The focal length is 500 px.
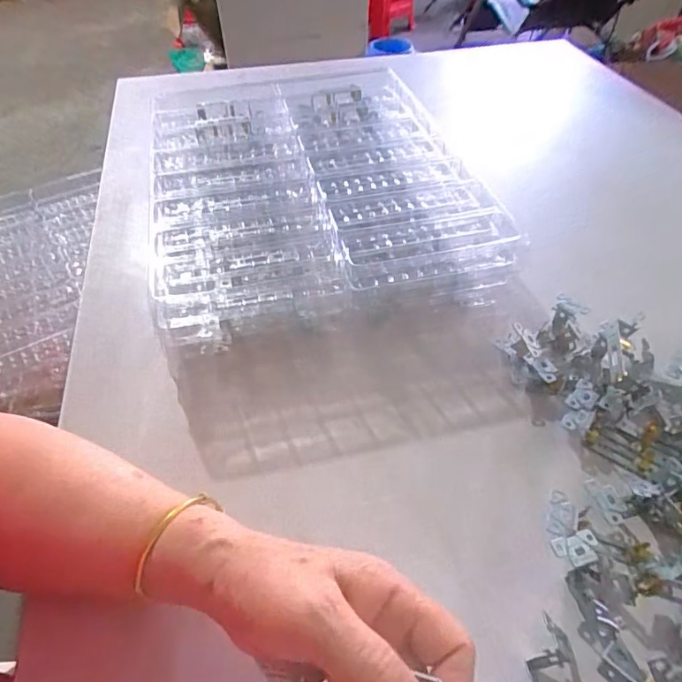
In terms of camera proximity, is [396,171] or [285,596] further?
[396,171]

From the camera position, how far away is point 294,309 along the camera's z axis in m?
0.461

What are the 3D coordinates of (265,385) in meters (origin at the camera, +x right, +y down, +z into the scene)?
(-0.068, 0.040, 0.447)

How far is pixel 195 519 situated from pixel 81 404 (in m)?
0.214

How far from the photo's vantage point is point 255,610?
22.8 centimetres

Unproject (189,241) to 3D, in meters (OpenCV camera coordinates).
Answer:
(-0.156, -0.102, 0.511)

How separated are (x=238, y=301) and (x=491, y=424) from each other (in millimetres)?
244

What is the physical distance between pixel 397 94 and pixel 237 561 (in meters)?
0.650

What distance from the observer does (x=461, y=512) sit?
359 mm

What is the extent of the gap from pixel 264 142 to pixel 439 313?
1.126 feet

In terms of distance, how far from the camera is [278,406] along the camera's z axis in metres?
0.428

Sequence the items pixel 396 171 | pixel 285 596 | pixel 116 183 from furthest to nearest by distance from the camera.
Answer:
1. pixel 116 183
2. pixel 396 171
3. pixel 285 596

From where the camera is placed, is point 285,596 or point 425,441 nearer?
point 285,596

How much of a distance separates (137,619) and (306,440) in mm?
167

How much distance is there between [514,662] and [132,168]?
2.356 feet

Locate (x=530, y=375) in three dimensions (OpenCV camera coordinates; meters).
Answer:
(0.164, 0.029, 0.429)

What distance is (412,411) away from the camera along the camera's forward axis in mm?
428

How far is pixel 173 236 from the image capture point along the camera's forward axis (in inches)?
19.94

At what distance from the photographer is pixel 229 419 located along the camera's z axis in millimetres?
420

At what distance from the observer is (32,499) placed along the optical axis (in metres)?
0.298

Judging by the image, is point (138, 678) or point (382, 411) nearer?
point (138, 678)

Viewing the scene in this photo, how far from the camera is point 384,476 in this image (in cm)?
38.2

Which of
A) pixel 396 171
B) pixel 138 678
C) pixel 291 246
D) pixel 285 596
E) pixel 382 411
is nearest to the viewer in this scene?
pixel 285 596
